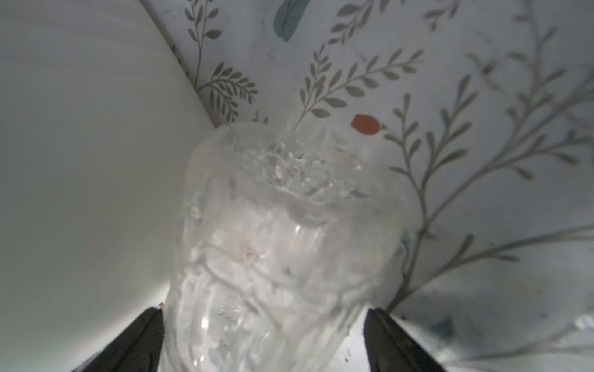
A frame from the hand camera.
So which is further, the surface at [396, 293] or the surface at [442, 104]? Reply in plain English.
Answer: The more distant is the surface at [396, 293].
Find the real distance, not the image one, between the surface at [396, 293] and the surface at [442, 104]. [cm] Reply in plain English.
Answer: roughly 6.4 cm
How far away from the viewer does the surface at [307, 12] sit, in cm? Reply in plain English.
Answer: About 8.9 cm.
What's the z-distance of the surface at [461, 326] from the camera, in cm? Reply in plain English.
Answer: The camera is 9.1 cm from the surface at [461, 326].
